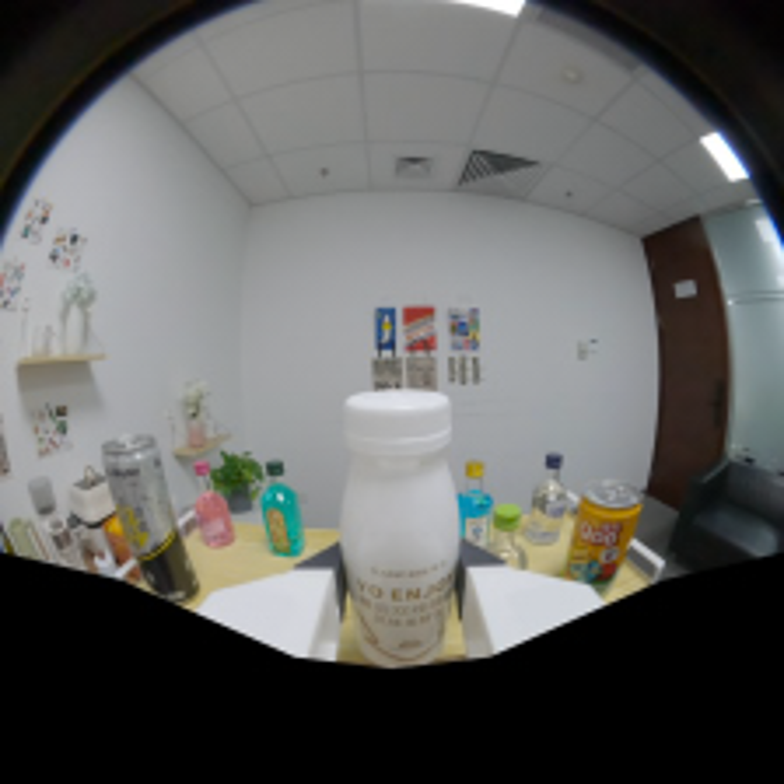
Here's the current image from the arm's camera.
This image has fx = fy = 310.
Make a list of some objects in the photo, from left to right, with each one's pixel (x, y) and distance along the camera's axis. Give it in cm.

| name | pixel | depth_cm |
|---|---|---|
| white vase | [197, 435] | 125.9 |
| pink bottle | [215, 519] | 26.8 |
| green potted plant | [239, 477] | 128.3 |
| teal glass bottle | [281, 512] | 26.6 |
| clear bottle | [474, 505] | 26.3 |
| clear bottle | [502, 540] | 17.4 |
| clear bottle | [544, 526] | 26.4 |
| yellow beverage can | [610, 509] | 15.8 |

